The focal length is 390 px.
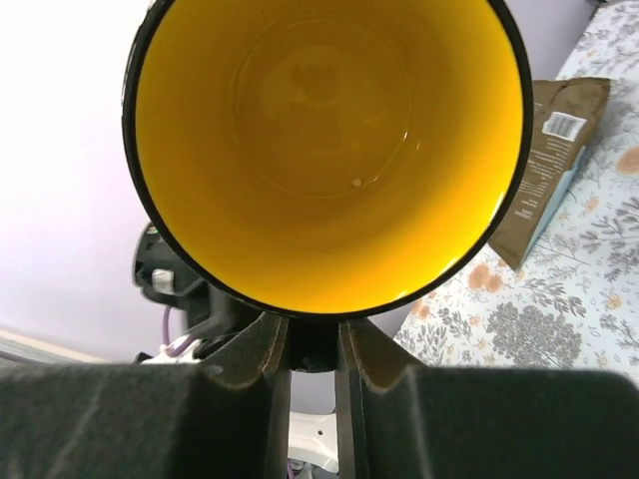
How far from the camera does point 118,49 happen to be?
624 millimetres

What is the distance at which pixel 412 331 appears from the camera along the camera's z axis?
2.503 ft

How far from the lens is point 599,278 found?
0.456 meters

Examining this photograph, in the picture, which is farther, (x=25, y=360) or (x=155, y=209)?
(x=25, y=360)

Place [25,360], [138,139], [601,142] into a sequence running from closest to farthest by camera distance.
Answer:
[138,139], [601,142], [25,360]

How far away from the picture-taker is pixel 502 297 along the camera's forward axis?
1.914 feet

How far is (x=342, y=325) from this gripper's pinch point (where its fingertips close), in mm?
47

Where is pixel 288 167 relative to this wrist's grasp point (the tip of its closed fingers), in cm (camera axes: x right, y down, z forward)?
(-1.1, -4.8, 0.0)

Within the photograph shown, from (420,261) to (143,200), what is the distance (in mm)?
71

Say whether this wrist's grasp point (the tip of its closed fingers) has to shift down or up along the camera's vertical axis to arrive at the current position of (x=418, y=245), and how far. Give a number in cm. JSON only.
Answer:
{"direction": "up", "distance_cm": 1.9}

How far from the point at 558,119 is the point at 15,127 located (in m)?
0.845

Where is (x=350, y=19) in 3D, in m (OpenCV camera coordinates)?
(0.010, -0.071, 0.123)

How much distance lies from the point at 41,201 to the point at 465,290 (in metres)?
0.761

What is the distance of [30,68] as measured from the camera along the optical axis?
0.620m

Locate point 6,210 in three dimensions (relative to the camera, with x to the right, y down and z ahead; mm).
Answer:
(-556, -60, 688)

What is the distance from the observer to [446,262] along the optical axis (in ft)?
0.325

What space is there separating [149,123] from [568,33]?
87.3cm

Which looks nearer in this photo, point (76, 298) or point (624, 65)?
point (624, 65)

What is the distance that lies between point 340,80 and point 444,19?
0.169ft

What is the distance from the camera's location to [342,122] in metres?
0.146

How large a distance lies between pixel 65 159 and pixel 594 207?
2.687ft

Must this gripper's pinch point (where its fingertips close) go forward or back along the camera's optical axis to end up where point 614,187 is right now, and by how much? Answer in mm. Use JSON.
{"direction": "forward", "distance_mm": 338}

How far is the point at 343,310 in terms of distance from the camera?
0.100m

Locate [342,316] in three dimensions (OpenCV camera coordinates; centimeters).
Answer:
(0.6, 1.9, 10.0)

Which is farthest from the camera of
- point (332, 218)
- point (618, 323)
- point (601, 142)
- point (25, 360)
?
point (25, 360)

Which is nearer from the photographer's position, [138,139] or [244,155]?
[138,139]

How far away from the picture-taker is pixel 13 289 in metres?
0.737
